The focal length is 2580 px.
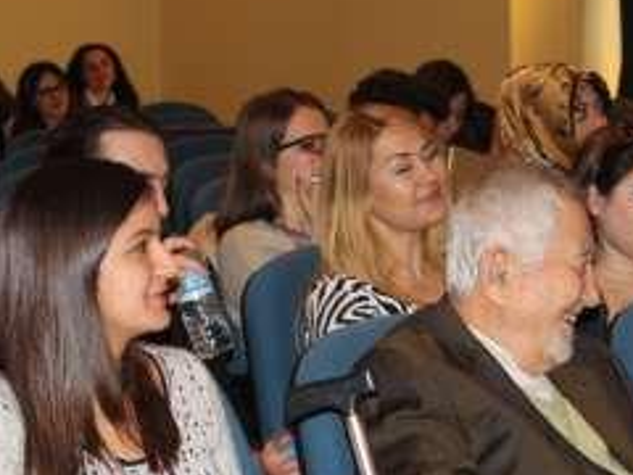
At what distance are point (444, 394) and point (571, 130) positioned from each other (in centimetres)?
377

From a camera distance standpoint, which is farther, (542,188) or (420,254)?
(420,254)

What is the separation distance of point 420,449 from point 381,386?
13 centimetres

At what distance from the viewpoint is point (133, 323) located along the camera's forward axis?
3.12 meters

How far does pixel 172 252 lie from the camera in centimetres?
342

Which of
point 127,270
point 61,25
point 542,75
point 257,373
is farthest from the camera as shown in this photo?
point 61,25

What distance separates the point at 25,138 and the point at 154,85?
162 inches

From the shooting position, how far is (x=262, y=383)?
466 centimetres

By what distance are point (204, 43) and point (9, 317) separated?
11.1m

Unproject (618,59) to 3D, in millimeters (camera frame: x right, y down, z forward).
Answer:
(1465, -865, 12461)

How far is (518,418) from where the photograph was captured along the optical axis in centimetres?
340

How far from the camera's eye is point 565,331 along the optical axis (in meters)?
3.59

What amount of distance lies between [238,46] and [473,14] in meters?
1.86

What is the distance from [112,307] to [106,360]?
0.06 meters

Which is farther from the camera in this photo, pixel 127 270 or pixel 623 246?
pixel 623 246

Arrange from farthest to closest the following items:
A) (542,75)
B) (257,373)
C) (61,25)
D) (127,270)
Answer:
(61,25)
(542,75)
(257,373)
(127,270)

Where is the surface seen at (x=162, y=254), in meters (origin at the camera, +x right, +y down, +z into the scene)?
(-0.19, 0.02, 3.13)

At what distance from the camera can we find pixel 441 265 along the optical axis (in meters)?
4.78

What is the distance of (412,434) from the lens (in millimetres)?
3343

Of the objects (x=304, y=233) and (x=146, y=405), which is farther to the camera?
(x=304, y=233)

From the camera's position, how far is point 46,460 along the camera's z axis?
9.86 ft

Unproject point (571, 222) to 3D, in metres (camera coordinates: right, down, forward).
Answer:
(0.35, -0.02, 3.58)

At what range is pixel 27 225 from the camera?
3.07 metres
